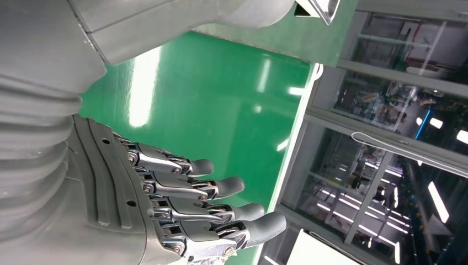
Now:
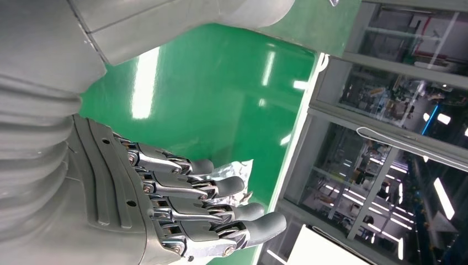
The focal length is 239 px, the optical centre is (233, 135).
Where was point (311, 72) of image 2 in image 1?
[307, 80]
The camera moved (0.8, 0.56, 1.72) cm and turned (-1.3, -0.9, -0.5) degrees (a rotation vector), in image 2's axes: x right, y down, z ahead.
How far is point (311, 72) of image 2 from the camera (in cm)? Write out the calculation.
Same point in image 1: (307, 80)
Lens distortion: small
Without the rotation = (307, 80) rotated by (1.3, 0.9, 0.5) degrees = (312, 75)
Parallax in y = 75 - 72 = 3 px, too small to triangulate
Estimated depth ≈ 69.4 cm
